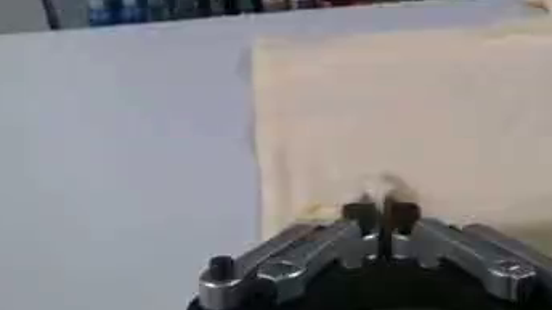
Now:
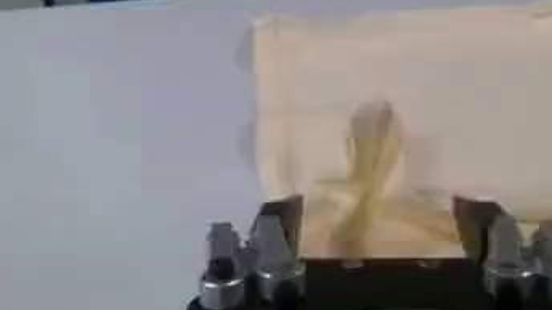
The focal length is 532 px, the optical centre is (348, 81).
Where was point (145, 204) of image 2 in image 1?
[173, 185]
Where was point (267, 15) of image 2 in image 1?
[261, 38]
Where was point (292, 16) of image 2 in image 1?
[286, 39]
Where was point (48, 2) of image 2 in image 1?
[53, 25]
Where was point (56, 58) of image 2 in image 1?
[87, 74]
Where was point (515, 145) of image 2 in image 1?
[464, 140]
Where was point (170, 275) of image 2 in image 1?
[197, 234]
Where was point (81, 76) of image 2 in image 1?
[109, 88]
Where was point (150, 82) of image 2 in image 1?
[168, 93]
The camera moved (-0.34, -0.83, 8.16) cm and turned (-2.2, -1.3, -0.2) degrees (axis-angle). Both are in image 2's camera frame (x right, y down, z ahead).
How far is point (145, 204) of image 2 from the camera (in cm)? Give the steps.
Same point in image 1: (173, 185)
Lens distortion: small
With the camera's turn undone = (173, 185) rotated by (2.2, 1.3, 0.2) degrees = (187, 163)
Shift in x = 187 − 145 = 42 px
Pixels from centre = 187 − 348 = -161 px
Depth = (focal length × move right − pixels from centre × move ahead) ÷ shift = (532 × (-0.34) − (-161) × 8.16) ÷ 42 = (-180.88 − (-1313.76)) ÷ 42 = 1132.88 ÷ 42 = 27.0 cm
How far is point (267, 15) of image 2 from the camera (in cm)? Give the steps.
Same point in image 1: (261, 38)
Lens distortion: small
With the camera's turn undone = (261, 38) rotated by (2.2, 1.3, 0.2) degrees = (273, 17)
Shift in x = 273 − 267 = 6 px, too small to triangulate
Depth ≈ 47.4 cm
